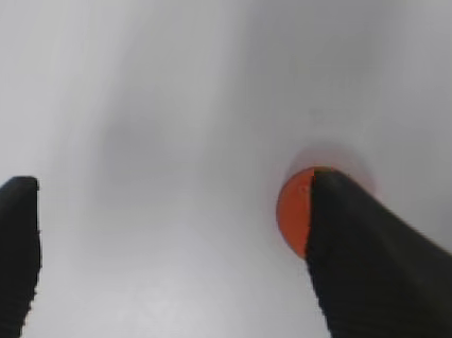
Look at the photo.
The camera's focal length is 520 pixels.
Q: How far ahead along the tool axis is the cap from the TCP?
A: 37 millimetres
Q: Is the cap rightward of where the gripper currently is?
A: yep
